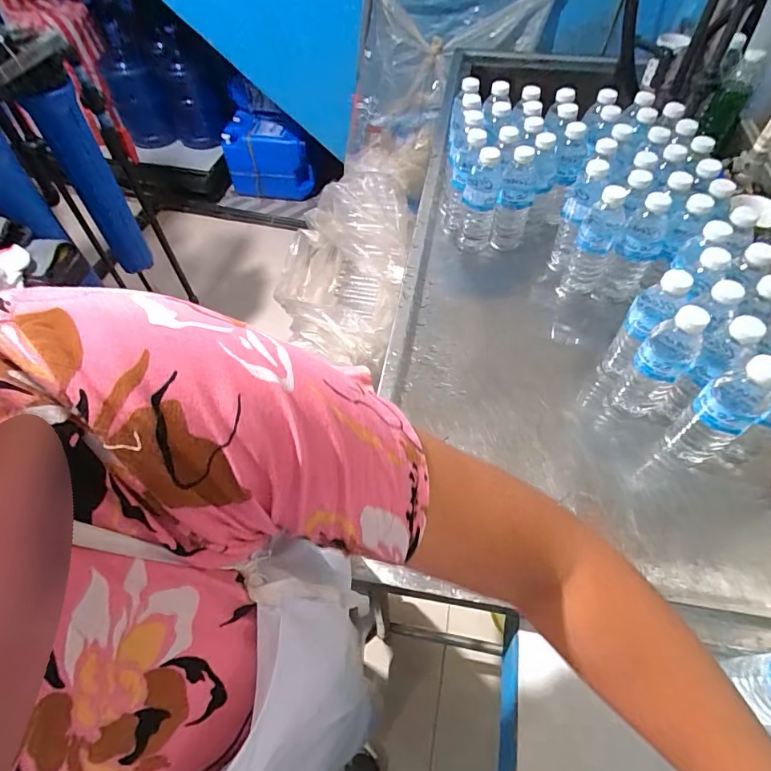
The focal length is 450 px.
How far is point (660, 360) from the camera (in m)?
0.533
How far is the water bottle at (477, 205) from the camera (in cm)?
78.0
